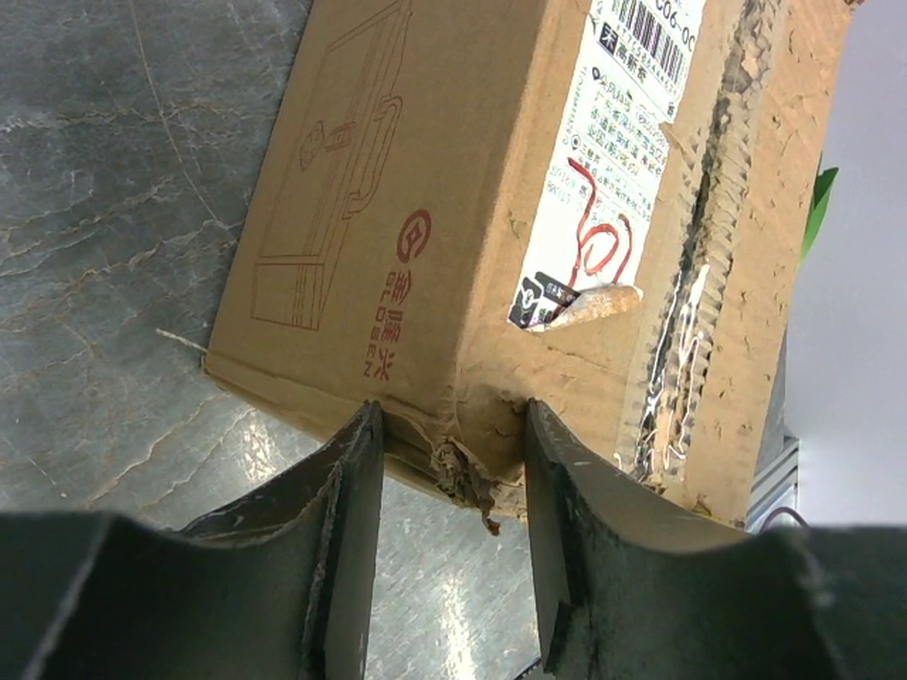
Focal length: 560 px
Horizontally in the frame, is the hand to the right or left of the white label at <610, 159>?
Left
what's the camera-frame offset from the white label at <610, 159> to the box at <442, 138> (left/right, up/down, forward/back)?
Left: 4.6cm; up: 0.4cm; back: 0.4cm
